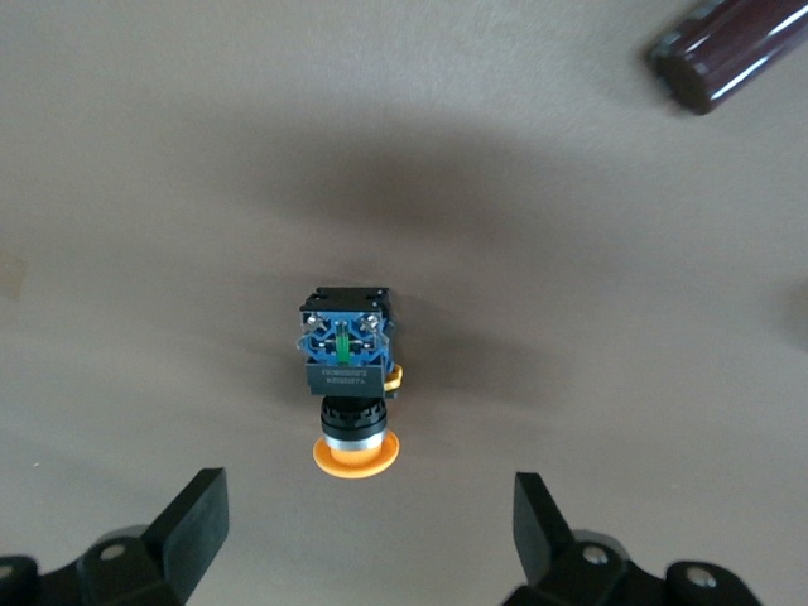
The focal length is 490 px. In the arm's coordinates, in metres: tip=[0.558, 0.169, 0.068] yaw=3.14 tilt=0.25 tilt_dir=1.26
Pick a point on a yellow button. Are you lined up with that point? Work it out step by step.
Yellow button: at (347, 383)
Spot straight below the gripper: (389, 402)
Offset right in the picture ~ -0.017 m
Offset up in the picture ~ 0.013 m
Picture right, in the arm's axes = (cos(yaw), sin(yaw)) = (cos(3.14), sin(3.14)) = (-1.000, 0.002)
Picture up, in the arm's axes = (-sin(yaw), cos(yaw)) = (-0.002, -1.000)
Move = offset right * picture right + offset up * picture up = -0.017 * (-1.000, 0.002) + 0.013 * (-0.002, -1.000) = (0.017, -0.013) m
Goal = tip + move = (0.558, 0.169) + (0.017, -0.013) = (0.575, 0.156) m
Distance to move = sqrt(0.017**2 + (-0.013)**2) = 0.021 m
Lined up (within 0.02 m)? 0.021 >= 0.02, so no
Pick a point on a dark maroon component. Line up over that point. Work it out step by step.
Dark maroon component: at (739, 52)
Spot straight below the gripper: (389, 402)
Offset right in the picture ~ 0.112 m
Offset up in the picture ~ 0.132 m
Picture right, in the arm's axes = (cos(yaw), sin(yaw)) = (cos(3.14), sin(3.14)) = (-1.000, 0.002)
Picture up, in the arm's axes = (-sin(yaw), cos(yaw)) = (-0.002, -1.000)
Move = offset right * picture right + offset up * picture up = 0.112 * (-1.000, 0.002) + 0.132 * (-0.002, -1.000) = (-0.112, -0.132) m
Goal = tip + move = (0.558, 0.169) + (-0.112, -0.132) = (0.446, 0.037) m
Distance to move = sqrt((-0.112)**2 + (-0.132)**2) = 0.173 m
Lined up before the move (within 0.02 m)? 0.173 >= 0.02, so no
